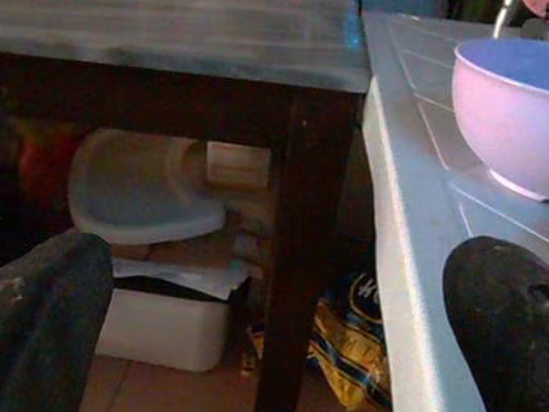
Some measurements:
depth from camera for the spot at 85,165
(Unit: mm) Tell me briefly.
Its depth is about 1030 mm.
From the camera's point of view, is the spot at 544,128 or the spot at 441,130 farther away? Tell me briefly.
The spot at 441,130.
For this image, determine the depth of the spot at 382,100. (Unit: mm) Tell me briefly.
Estimated at 418 mm.
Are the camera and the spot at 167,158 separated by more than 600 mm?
Yep.
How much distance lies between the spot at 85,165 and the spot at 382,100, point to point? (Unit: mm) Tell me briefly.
Just about 763 mm.
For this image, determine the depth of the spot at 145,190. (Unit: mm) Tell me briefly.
Close to 991 mm.
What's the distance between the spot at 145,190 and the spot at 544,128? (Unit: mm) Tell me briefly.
About 828 mm, straight-line.
